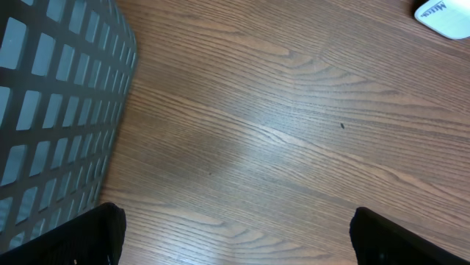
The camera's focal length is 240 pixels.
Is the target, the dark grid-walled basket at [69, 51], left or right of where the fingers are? left
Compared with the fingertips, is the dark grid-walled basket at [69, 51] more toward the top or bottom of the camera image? top
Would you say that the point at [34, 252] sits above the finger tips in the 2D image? no
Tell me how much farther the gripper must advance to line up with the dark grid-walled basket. 11.8 cm
